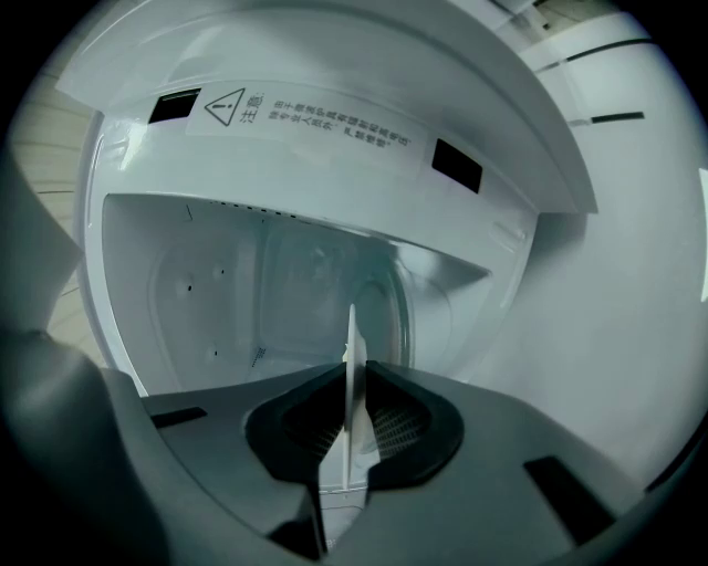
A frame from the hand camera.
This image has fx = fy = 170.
Give the depth of the spot at (x=294, y=189) relative to the camera.
(1) 1.7 inches
(2) 2.9 inches
1

Can you tell me which is farther away, the spot at (x=214, y=305) or the spot at (x=260, y=349)?
(1) the spot at (x=260, y=349)
(2) the spot at (x=214, y=305)
1

Of the spot at (x=409, y=338) and the spot at (x=279, y=369), which sits deeper in the scene?
(1) the spot at (x=279, y=369)
(2) the spot at (x=409, y=338)
1

How much distance separates the camera from the spot at (x=321, y=325)?
(1) 3.6 inches
(2) 13.3 inches
(3) 25.5 inches
(4) 7.0 inches
2

How far is the spot at (x=268, y=297) from me, looking through this camera?
(1) 47.5 inches
(2) 11.7 inches
(3) 23.6 inches
(4) 5.8 inches
2

Tell me how far it is between the spot at (x=409, y=338) and the spot at (x=321, y=325).
(1) 10.2 inches
(2) 16.5 inches
1

Give the 3D distance separating the spot at (x=294, y=189) and the spot at (x=279, y=369).
(1) 73.7 inches
(2) 24.7 inches
(3) 14.3 inches
(4) 42.7 inches
3

